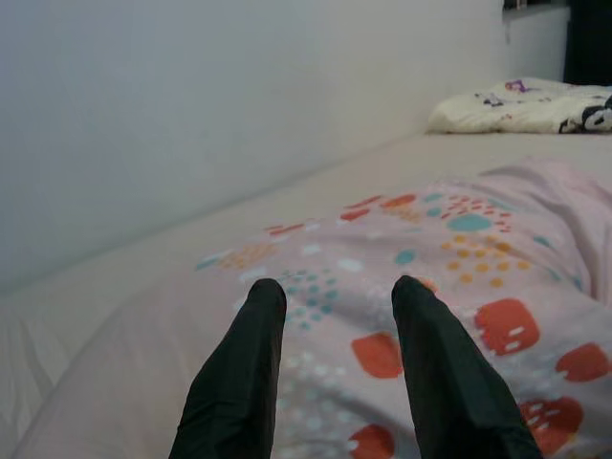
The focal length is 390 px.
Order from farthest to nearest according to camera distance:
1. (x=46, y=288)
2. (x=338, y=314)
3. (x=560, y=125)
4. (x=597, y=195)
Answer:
1. (x=560, y=125)
2. (x=46, y=288)
3. (x=597, y=195)
4. (x=338, y=314)

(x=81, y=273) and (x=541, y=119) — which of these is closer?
(x=81, y=273)

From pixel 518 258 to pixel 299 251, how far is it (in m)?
0.178

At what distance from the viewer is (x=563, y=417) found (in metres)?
0.239

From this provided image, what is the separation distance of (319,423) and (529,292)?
0.169 metres

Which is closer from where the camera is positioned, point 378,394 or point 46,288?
point 378,394

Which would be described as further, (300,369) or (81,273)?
(81,273)

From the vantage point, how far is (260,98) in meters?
0.905

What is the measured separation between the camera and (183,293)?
1.245 feet

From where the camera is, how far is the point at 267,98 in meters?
0.914

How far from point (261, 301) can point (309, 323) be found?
0.186 m

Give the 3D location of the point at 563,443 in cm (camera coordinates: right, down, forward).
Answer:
(15.5, 13.1, 23.8)

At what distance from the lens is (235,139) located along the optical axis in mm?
895

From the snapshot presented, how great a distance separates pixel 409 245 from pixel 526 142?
87.3 cm

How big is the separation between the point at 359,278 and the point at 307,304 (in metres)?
0.045

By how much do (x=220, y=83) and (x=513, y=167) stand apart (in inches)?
25.20

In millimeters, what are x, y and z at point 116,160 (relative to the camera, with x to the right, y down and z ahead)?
(-397, -141, 802)

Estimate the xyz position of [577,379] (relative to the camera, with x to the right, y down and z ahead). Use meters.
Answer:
(0.167, 0.094, 0.243)

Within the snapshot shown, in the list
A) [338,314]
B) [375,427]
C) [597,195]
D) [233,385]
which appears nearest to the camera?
[233,385]

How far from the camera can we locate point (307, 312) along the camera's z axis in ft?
0.915

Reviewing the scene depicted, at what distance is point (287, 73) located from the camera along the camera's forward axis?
92.7 centimetres

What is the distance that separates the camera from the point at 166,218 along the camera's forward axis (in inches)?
33.70

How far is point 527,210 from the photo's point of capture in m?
0.354
